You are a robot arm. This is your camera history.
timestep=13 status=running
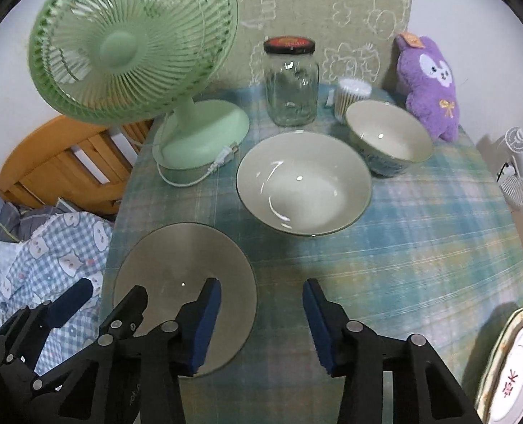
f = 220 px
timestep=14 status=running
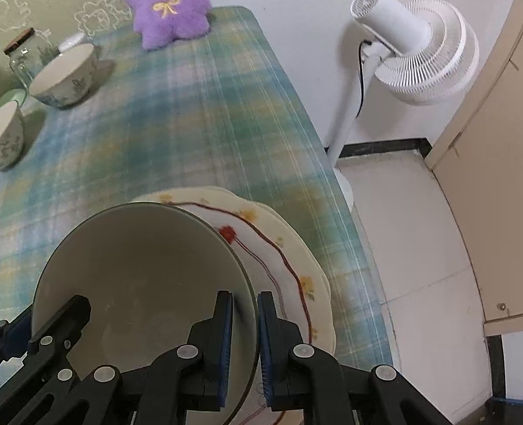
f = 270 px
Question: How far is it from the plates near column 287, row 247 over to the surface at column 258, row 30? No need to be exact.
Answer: about 40 cm

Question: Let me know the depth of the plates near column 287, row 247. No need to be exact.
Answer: about 18 cm

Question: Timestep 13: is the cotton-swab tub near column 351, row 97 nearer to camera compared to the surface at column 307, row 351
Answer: no

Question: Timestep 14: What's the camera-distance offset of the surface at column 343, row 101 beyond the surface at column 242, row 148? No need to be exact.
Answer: about 55 cm

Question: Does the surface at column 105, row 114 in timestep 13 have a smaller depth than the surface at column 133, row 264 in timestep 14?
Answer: no

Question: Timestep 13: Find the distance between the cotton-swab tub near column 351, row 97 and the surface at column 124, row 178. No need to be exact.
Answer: about 61 cm

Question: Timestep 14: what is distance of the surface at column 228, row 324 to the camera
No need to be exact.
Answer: about 9 cm

